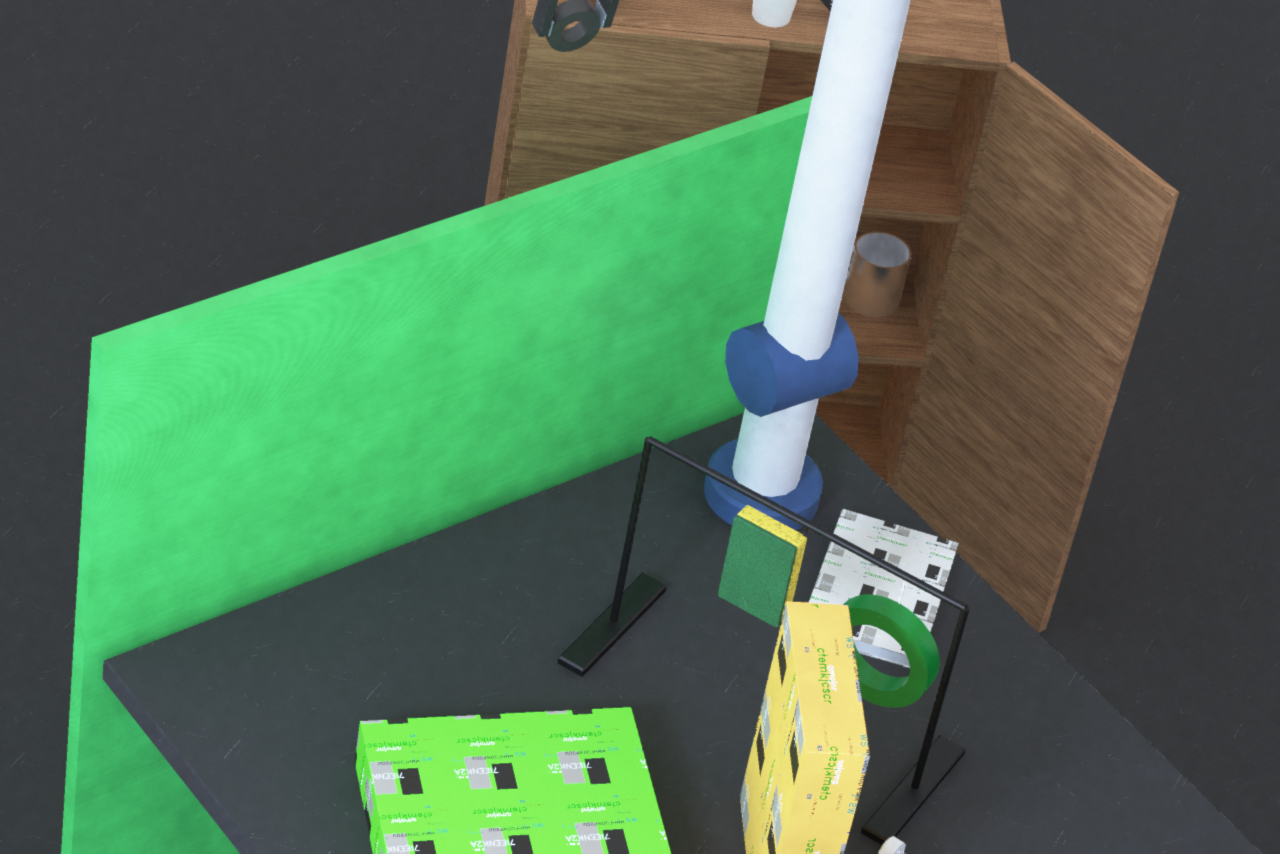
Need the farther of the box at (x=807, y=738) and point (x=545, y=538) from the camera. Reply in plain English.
Of the box at (x=807, y=738) and point (x=545, y=538), the one farther from the camera is point (x=545, y=538).

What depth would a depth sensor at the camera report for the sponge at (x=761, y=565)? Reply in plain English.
The distance between the lens and the sponge at (x=761, y=565) is 357 cm.

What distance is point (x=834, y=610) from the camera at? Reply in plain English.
Looking through the camera, point (x=834, y=610) is about 344 cm away.

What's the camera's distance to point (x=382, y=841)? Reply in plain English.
From the lens, point (x=382, y=841) is about 345 cm away.

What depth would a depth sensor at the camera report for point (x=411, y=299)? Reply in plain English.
Point (x=411, y=299) has a depth from the camera of 361 cm.

